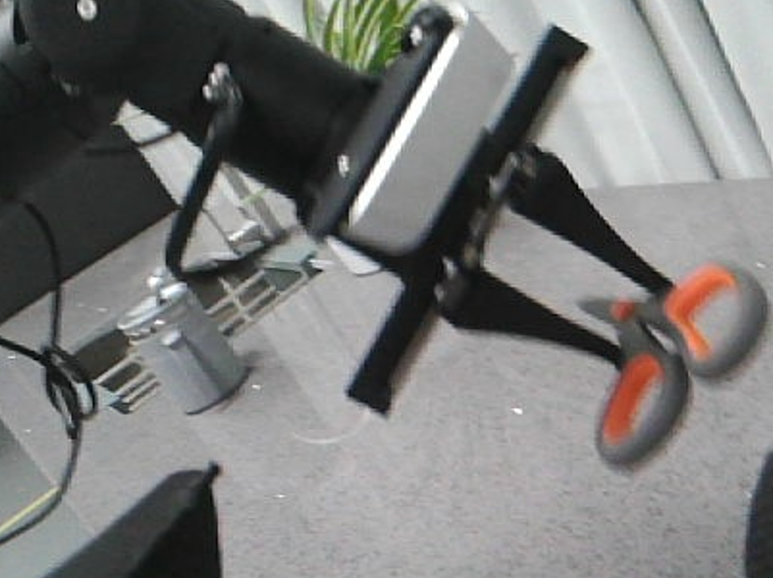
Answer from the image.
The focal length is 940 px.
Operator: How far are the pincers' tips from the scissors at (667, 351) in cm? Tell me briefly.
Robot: Roughly 22.9 centimetres.
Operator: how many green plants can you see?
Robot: Just one.
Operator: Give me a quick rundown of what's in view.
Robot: A black robot arm with a two-finger gripper is holding a pair of scissors with grey and orange handles above a speckled grey surface. Behind it there's a grey lidded container next to a slatted rack, plus some loose black cable on the left. A green plant and a pale ridged backdrop are at the top.
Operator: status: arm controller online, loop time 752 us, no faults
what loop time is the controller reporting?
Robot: The controller reports a loop time of 752 us.
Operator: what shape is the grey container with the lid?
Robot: It's roughly cylindrical, like a small bin or canister.
